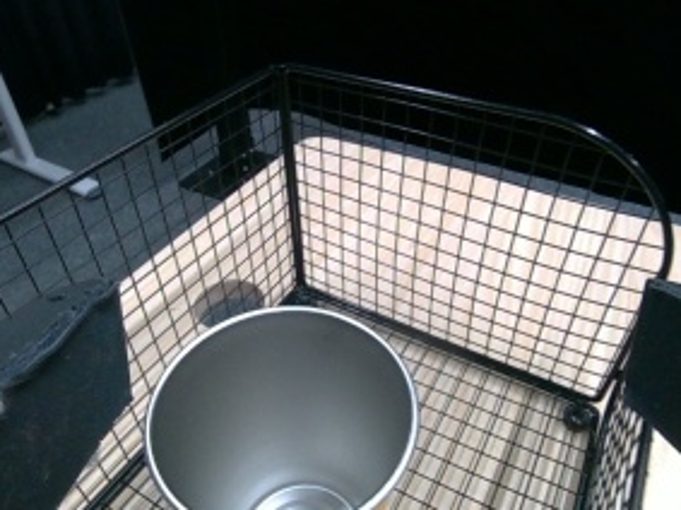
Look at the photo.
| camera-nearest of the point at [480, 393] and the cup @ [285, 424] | The cup @ [285, 424] |
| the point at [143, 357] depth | 0.329 m |
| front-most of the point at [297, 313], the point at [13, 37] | The point at [297, 313] |
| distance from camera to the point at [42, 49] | 2.080 m |
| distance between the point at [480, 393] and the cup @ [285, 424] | 0.132 m |
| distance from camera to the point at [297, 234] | 0.342 m |
